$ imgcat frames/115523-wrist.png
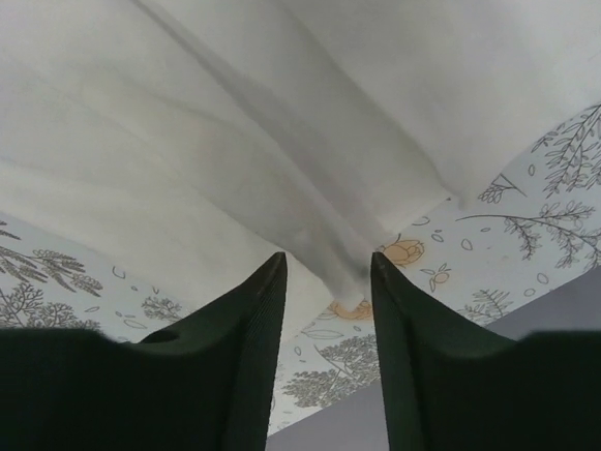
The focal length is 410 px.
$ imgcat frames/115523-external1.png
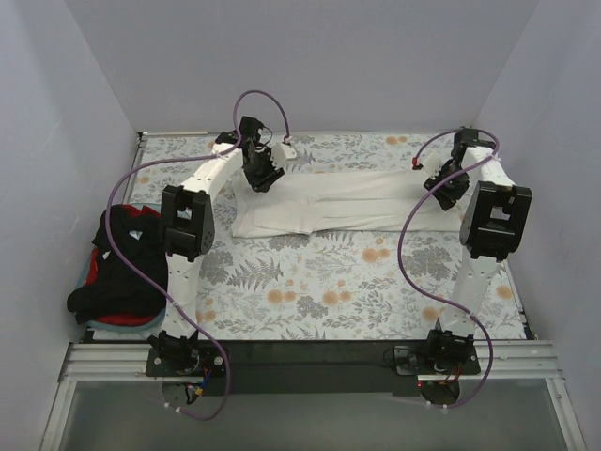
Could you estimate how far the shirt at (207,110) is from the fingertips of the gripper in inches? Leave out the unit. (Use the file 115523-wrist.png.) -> 2.6
